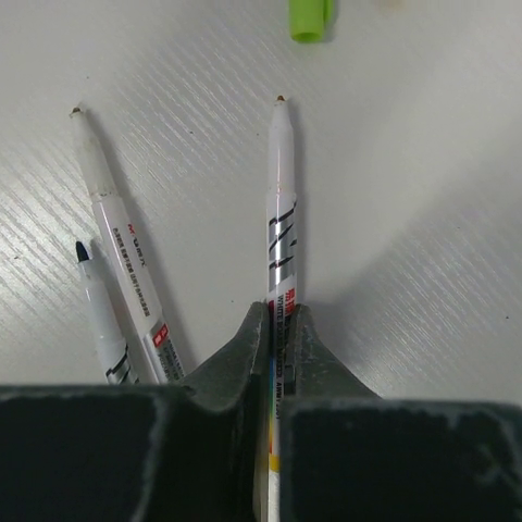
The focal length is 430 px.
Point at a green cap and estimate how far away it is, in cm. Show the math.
Location: (310, 15)
Edges: (289, 21), (327, 21)
Apparent size = 327 - 289 = 38 px
Real size ~ 1.2 cm
Depth = focal length * real size / apparent size = 430 * 1.2 / 38 = 13.6 cm
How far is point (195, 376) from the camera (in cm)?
8.5
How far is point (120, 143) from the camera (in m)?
0.14
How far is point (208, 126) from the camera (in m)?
0.14
